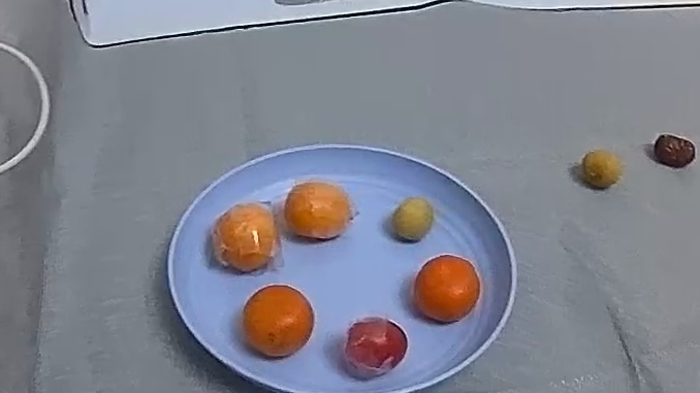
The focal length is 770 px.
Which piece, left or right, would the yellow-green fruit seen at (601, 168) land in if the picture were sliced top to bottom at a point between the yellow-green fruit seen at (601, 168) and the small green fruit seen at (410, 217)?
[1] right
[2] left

1

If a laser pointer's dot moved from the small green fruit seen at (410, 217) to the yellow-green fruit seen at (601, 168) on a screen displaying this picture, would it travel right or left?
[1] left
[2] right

2

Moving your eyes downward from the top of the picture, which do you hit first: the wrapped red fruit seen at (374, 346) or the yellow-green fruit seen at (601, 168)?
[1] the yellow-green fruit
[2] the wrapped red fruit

1

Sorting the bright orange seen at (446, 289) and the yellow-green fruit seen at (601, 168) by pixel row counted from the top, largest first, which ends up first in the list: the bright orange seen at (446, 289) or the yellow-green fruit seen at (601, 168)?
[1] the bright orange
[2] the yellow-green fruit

1

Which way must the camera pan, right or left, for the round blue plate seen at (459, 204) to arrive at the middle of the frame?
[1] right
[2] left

1

